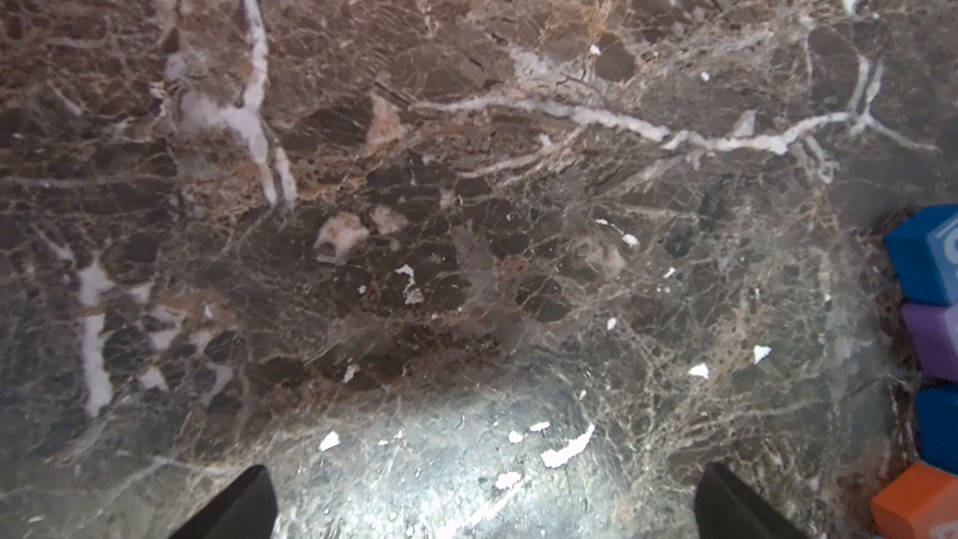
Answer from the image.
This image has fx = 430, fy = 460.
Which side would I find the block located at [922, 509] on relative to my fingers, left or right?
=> right
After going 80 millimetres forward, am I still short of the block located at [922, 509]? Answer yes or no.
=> no
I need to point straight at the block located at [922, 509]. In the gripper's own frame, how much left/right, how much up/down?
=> right by 172 millimetres, down by 74 millimetres
